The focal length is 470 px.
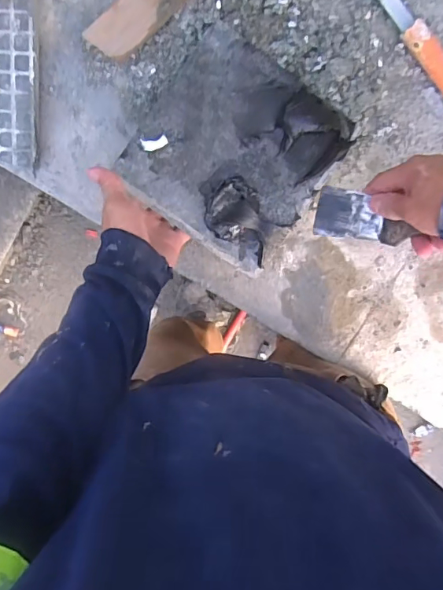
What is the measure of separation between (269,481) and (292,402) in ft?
0.325

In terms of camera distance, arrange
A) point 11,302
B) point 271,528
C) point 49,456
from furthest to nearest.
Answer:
1. point 11,302
2. point 49,456
3. point 271,528

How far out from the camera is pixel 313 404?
39.5 cm

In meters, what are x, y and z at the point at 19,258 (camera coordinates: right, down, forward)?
(-0.547, -0.098, 1.284)

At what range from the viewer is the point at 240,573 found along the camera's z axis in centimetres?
23.1

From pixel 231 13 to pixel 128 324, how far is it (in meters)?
0.352

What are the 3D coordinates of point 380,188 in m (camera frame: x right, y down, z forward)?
(0.151, -0.101, 0.449)

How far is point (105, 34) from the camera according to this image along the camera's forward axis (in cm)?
51.3

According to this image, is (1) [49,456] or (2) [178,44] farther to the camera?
(2) [178,44]

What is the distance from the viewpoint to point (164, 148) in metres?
0.507

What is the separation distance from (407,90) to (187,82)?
0.243 meters

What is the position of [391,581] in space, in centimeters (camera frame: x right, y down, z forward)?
(8.3, 14.0, 23.0)

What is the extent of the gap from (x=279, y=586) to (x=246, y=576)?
0.054 ft

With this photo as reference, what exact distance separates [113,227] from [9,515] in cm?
25.6

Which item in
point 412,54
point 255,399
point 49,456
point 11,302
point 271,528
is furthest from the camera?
point 11,302

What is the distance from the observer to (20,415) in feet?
1.122

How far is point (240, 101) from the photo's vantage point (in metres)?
0.507

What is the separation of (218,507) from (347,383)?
0.274 meters

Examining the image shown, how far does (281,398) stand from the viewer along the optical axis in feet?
1.270

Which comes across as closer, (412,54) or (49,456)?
(49,456)

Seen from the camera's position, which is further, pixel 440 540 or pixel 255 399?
pixel 255 399

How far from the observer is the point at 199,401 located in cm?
37.8

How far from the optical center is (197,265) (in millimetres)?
568
